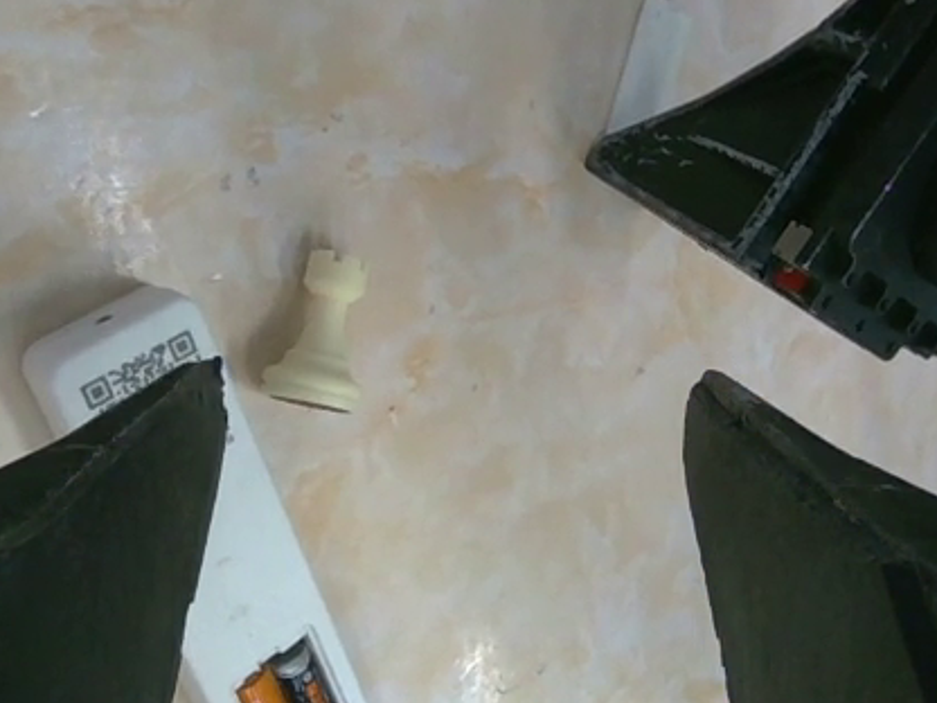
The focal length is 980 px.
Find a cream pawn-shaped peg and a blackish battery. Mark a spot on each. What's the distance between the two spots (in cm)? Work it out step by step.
Cream pawn-shaped peg: at (307, 377), depth ≈ 24.6 cm
Blackish battery: at (293, 665), depth ≈ 23.5 cm
Difference across the image ≈ 6.9 cm
Depth difference = 24.6 - 23.5 = 1.1 cm
Total distance = sqrt(difference across the image^2 + depth difference^2) = sqrt(6.9^2 + 1.1^2) = 7.0 cm
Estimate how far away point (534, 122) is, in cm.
29.2
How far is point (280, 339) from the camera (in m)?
0.245
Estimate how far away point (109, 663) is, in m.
0.102
